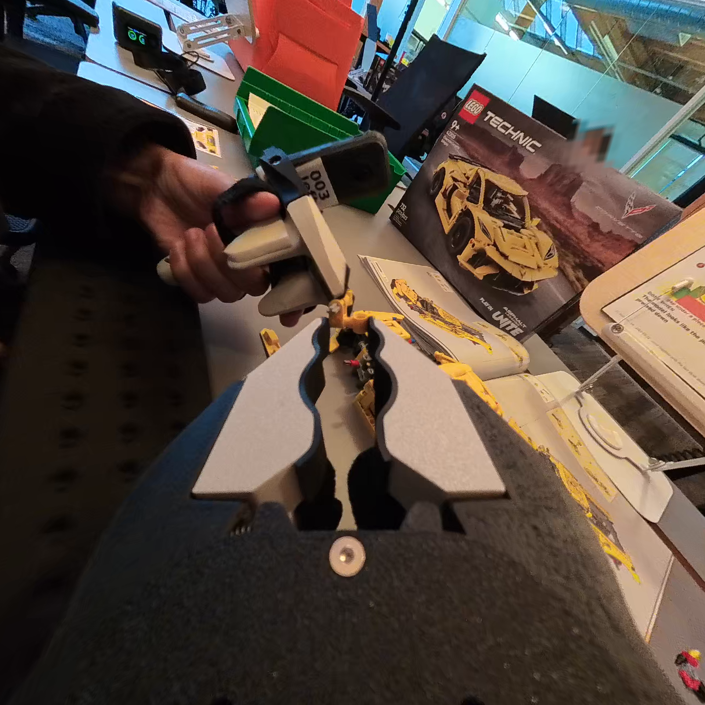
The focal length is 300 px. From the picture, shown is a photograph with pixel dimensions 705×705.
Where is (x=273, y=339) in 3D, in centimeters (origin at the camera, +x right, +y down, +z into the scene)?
(-7.4, -1.2, 27.5)

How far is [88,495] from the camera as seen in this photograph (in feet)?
0.453

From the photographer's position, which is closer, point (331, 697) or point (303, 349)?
point (331, 697)

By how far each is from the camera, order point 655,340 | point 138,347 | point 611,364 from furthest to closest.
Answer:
point 611,364
point 655,340
point 138,347

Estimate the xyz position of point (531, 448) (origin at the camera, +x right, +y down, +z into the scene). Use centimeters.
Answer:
(4.4, 2.4, 7.2)

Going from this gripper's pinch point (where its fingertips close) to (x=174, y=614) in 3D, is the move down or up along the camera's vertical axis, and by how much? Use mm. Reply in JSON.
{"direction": "down", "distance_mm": 54}

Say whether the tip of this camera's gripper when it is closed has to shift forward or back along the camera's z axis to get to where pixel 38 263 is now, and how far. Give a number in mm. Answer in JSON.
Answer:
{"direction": "forward", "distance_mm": 45}

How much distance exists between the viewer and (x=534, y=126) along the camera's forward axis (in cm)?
46.2

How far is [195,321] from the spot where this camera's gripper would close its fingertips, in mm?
152

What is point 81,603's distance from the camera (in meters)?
0.047

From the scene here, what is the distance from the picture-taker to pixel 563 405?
1.538ft

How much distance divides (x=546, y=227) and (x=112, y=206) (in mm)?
549

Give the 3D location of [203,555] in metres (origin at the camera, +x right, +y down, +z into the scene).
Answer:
(-0.025, 0.034, 0.050)

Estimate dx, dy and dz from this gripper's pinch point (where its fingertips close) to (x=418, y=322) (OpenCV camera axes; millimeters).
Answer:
(93, -26, 258)

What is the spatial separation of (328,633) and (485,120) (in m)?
0.677

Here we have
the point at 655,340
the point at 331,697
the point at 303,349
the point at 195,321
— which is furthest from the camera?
the point at 655,340

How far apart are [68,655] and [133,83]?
772mm

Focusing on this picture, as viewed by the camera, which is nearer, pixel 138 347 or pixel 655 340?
pixel 138 347

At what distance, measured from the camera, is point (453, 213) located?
1.842 ft

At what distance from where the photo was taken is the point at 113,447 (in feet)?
0.507

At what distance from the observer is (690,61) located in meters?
2.968

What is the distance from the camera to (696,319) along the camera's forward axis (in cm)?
34.3

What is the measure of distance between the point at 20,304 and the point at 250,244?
0.486 feet

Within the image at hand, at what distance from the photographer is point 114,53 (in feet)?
1.831

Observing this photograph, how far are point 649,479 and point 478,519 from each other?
58.3 cm

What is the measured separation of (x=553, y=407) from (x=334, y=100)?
1091 millimetres
